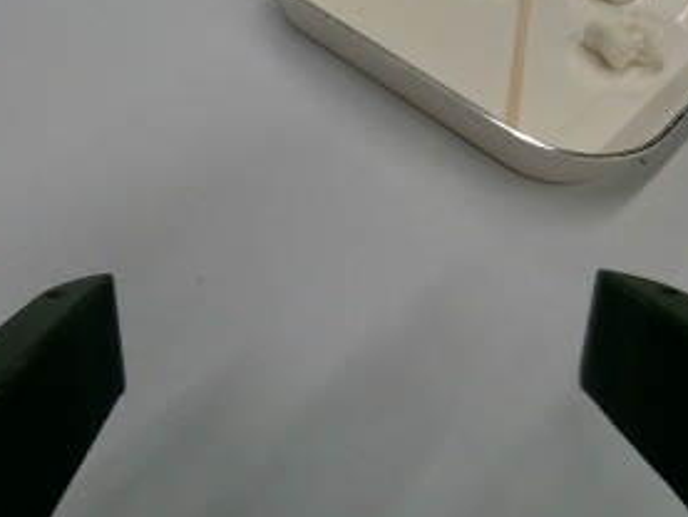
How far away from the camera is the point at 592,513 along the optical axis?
0.392 feet

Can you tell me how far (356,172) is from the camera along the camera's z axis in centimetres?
16.7

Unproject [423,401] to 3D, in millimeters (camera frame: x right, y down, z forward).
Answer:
(19, 34, 129)

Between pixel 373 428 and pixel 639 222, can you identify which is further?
pixel 639 222

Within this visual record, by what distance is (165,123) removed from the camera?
0.171 meters

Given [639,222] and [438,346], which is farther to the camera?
[639,222]

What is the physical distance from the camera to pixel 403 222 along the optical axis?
0.518 feet

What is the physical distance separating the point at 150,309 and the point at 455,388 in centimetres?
7.9

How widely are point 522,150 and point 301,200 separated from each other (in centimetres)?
6.5

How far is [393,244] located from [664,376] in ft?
0.271

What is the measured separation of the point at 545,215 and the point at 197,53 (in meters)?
0.130

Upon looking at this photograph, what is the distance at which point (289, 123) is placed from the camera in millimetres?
176

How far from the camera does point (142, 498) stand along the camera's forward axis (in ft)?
0.363

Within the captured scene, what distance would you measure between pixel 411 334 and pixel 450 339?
1.0 cm

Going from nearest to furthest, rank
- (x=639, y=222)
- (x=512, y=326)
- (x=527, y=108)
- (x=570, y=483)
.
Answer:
(x=570, y=483)
(x=512, y=326)
(x=639, y=222)
(x=527, y=108)

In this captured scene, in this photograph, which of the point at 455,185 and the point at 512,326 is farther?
the point at 455,185

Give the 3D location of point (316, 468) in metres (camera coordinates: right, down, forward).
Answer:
(-0.006, 0.046, 0.118)

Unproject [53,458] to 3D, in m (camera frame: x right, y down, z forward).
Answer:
(-0.040, 0.027, 0.070)

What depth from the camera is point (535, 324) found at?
0.473ft

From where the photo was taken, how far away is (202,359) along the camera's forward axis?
0.129 metres

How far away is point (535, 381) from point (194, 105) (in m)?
0.132

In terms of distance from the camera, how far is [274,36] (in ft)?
0.657

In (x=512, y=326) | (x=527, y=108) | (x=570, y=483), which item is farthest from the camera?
(x=527, y=108)
